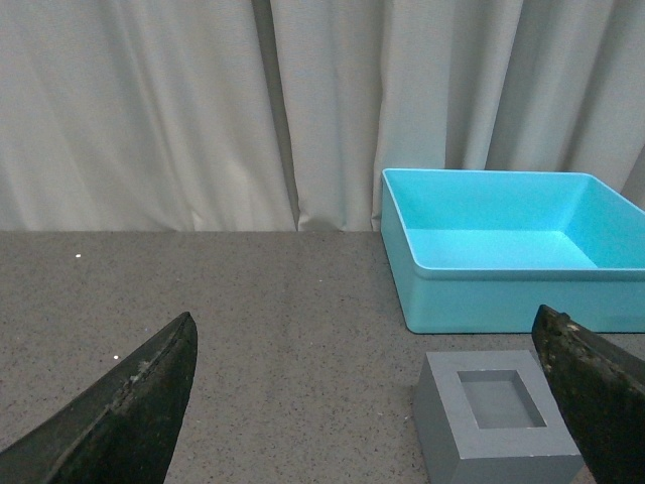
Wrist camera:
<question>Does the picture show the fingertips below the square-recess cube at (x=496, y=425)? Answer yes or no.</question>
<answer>No.</answer>
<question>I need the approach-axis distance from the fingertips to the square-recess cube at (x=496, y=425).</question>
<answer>Estimated 0.115 meters.</answer>
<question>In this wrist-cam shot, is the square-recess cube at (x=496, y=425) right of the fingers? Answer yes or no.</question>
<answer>yes</answer>
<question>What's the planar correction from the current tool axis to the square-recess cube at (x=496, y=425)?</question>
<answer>Move 0.121 meters to the right and 0.198 meters down.</answer>
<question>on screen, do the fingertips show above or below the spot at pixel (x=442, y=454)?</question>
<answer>In the picture, the fingertips are above the spot at pixel (x=442, y=454).</answer>
